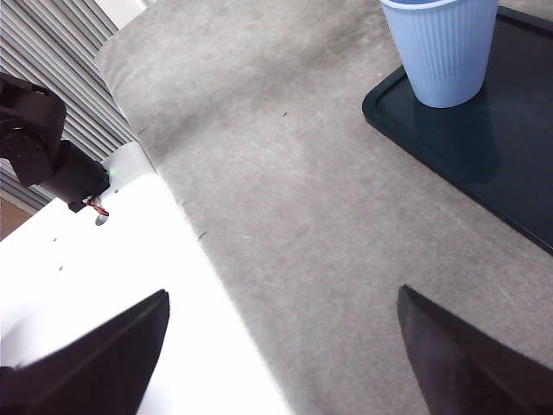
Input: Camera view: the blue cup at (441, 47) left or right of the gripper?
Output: The blue cup at (441, 47)? right.
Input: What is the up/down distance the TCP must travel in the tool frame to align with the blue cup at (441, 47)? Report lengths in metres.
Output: 0.076 m up in the tool frame.
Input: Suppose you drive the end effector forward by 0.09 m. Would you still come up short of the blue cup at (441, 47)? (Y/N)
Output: Y
